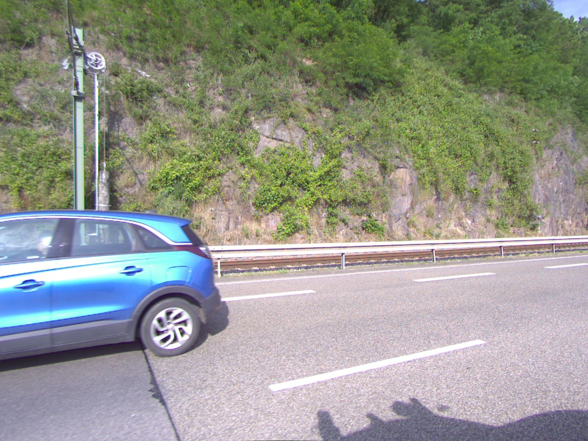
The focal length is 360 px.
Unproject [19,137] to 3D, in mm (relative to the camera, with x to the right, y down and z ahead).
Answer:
(-10578, -3059, 13684)

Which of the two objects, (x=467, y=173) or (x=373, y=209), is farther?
(x=467, y=173)

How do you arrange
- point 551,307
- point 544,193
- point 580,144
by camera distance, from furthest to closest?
point 580,144 → point 544,193 → point 551,307

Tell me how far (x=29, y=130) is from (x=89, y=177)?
3.49 metres

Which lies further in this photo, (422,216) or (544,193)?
(544,193)

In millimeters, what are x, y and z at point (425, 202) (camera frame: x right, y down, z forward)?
(8144, -1077, 22734)

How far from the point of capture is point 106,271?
3643mm

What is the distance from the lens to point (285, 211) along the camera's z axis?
1706cm

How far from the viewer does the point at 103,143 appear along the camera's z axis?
48.0ft

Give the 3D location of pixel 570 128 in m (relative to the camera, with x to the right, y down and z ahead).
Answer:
(28.80, -9.27, 38.54)

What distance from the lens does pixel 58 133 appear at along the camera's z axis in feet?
47.1

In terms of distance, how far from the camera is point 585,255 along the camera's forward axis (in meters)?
13.9

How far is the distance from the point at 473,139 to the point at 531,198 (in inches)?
272

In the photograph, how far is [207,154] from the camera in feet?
51.8

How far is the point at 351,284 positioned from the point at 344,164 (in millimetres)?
12607

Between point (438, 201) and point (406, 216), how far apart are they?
3.47 meters

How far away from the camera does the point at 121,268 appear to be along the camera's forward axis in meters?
3.69

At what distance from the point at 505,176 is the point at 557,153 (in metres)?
9.48

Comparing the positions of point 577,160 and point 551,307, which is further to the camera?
point 577,160

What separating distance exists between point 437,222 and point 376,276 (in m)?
15.8

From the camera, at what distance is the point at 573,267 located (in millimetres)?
10676

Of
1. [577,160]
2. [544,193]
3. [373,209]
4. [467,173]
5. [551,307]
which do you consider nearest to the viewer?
[551,307]

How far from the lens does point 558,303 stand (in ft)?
20.9
